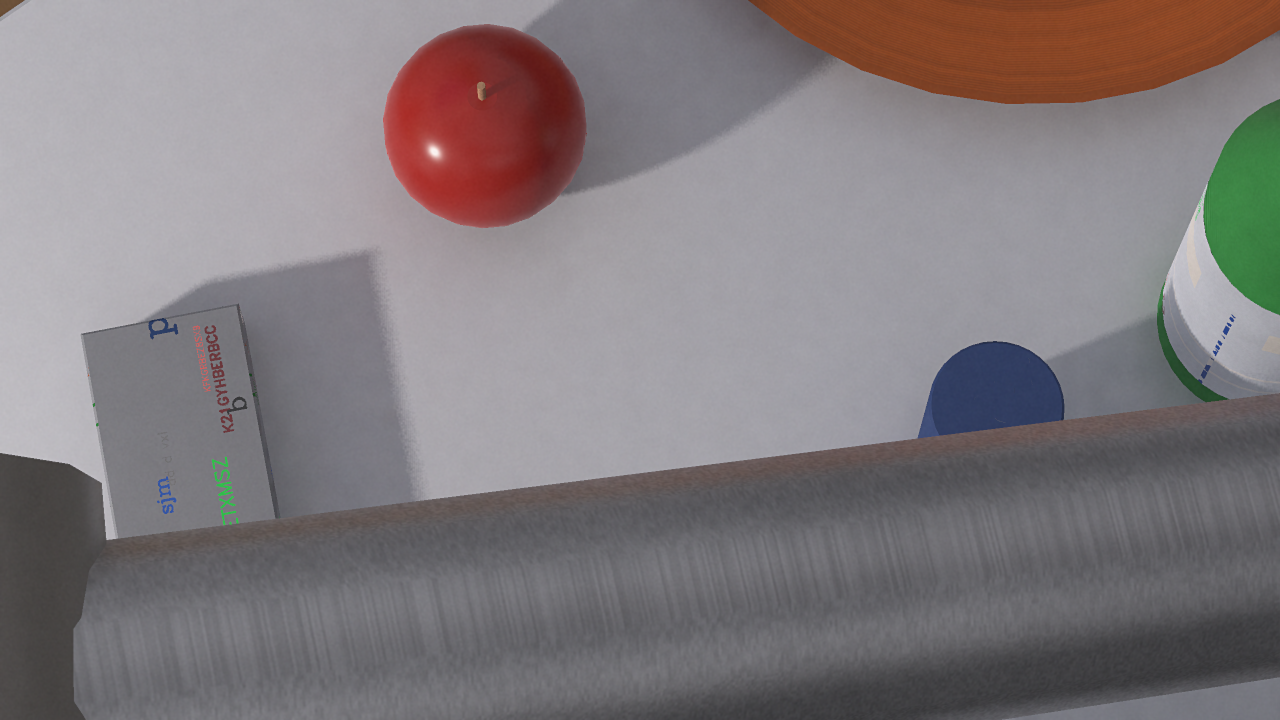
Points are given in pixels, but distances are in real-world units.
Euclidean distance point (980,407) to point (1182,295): 0.07 m
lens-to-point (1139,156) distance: 1.36 m
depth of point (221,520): 1.31 m
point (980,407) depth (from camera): 1.28 m
